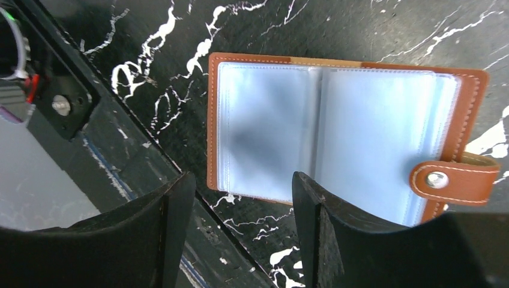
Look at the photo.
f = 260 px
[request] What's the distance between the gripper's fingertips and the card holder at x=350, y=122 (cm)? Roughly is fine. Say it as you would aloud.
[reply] seven centimetres
